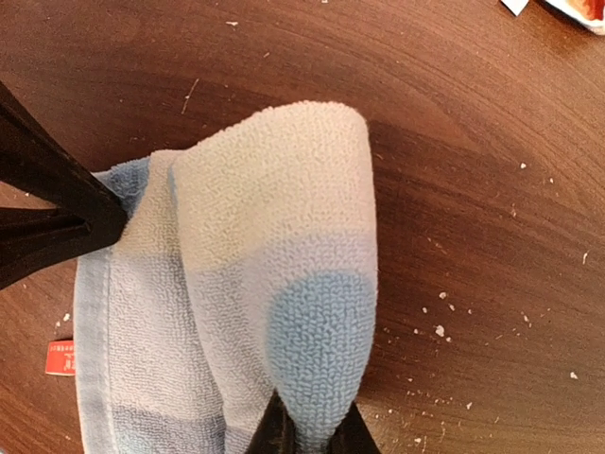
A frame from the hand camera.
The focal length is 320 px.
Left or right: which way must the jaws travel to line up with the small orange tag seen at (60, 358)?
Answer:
Left.
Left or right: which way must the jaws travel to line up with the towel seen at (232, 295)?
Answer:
Left.
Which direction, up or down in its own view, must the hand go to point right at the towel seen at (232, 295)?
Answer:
Up.
